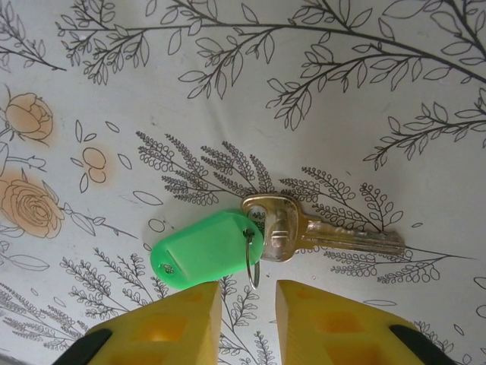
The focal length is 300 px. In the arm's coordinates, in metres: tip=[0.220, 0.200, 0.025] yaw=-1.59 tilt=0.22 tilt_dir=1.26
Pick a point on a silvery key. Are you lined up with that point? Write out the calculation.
Silvery key: pixel (304, 232)
Spot straight below the gripper: (256, 267)
Error right in the picture ≈ 0.016 m
Error up in the picture ≈ 0.016 m
Picture right, in the arm's axes = (cos(yaw), sin(yaw)) = (cos(-1.59), sin(-1.59)) = (-0.019, -1.000)
Picture up, in the arm's axes = (-sin(yaw), cos(yaw)) = (1.000, -0.019)
Move = error right × picture right + error up × picture up = 0.016 × (-0.019, -1.000) + 0.016 × (1.000, -0.019) = (0.016, -0.016) m
New position = tip + move = (0.220, 0.200) + (0.016, -0.016) = (0.236, 0.184) m
Length of the move = √(0.016² + (-0.016)²) = 0.023 m
Lined up (within 0.02 m)? 0.023 ≥ 0.02, so no
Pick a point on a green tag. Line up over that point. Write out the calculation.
Green tag: pixel (209, 252)
Spot straight below the gripper: (256, 267)
Error right in the picture ≈ -0.017 m
Error up in the picture ≈ 0.006 m
Picture right, in the arm's axes = (cos(yaw), sin(yaw)) = (cos(-1.59), sin(-1.59)) = (-0.019, -1.000)
Picture up, in the arm's axes = (-sin(yaw), cos(yaw)) = (1.000, -0.019)
Move = error right × picture right + error up × picture up = -0.017 × (-0.019, -1.000) + 0.006 × (1.000, -0.019) = (0.006, 0.017) m
New position = tip + move = (0.220, 0.200) + (0.006, 0.017) = (0.226, 0.217) m
Length of the move = √(0.006² + 0.017²) = 0.018 m
Lined up before moving (within 0.02 m)? 0.018 < 0.02, so yes
